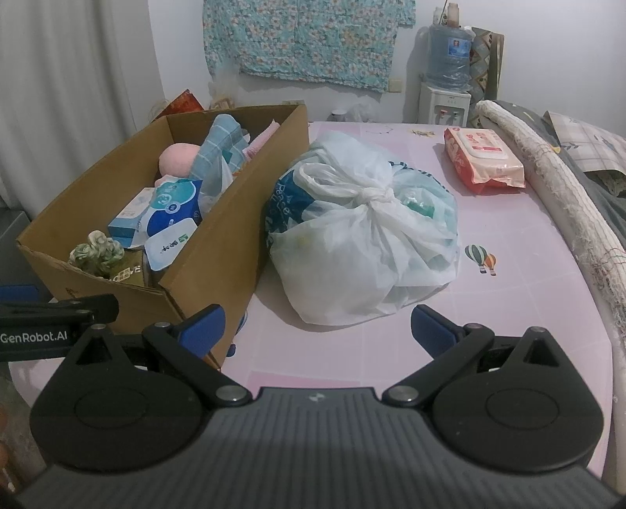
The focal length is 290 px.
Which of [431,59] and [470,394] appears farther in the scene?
[431,59]

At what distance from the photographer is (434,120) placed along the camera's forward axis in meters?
1.492

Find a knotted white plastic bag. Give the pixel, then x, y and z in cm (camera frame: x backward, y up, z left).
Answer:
(364, 231), at (-26.5, 1.6, -4.4)

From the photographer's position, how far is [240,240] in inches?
10.86

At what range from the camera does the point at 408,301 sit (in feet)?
0.974

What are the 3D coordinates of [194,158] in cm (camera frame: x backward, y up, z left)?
(-42.6, 14.4, 19.3)

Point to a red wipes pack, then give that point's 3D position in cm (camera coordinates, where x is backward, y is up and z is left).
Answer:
(482, 159), at (-43.3, 15.4, -28.7)

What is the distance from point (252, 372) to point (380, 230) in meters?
0.176

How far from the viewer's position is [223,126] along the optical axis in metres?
0.437

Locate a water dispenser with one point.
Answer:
[444,74]

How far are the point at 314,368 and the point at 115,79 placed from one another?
2.030 m

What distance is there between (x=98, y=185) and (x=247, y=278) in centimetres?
30.4

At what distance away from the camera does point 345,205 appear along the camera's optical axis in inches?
11.09

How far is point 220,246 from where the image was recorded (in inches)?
9.45

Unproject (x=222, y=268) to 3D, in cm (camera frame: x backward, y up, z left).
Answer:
(-24.7, -1.7, 8.2)

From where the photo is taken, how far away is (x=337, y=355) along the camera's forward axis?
0.866ft

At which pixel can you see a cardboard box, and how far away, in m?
(238, 219), 0.267 m

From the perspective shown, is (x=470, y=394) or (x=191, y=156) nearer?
(x=470, y=394)

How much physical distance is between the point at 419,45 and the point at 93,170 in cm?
180.2

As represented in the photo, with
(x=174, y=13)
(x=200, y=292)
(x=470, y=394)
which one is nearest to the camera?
(x=470, y=394)

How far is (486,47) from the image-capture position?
117.8 centimetres

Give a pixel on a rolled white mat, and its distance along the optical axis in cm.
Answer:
(563, 191), 34.2 cm
